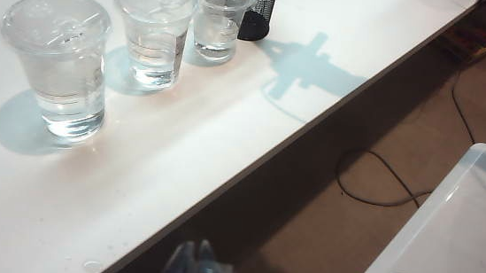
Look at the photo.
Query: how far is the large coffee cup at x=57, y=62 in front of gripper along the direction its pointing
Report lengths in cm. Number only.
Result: 26.7
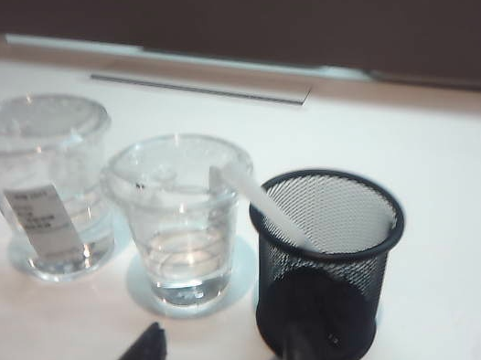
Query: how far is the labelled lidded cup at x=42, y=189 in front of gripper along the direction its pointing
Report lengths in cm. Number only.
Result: 16.1
